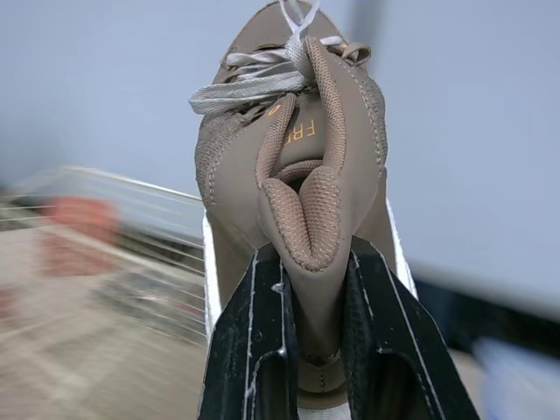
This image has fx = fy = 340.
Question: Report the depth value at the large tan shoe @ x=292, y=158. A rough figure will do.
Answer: 11 cm

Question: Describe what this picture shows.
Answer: A black gripper pinches the heel of a taupe lace-up shoe with pale laces, in front of a blurred background with a wire rack and a plain bluish-grey wall.

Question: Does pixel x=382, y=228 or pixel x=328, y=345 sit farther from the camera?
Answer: pixel x=382, y=228

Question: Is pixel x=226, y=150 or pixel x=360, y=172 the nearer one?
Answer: pixel x=360, y=172

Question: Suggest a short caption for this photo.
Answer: Gripper holding a brown sneaker

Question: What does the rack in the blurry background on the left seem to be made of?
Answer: Metal wire

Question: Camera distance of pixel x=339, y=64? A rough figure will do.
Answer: 11 cm

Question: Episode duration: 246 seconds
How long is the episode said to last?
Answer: 246 seconds

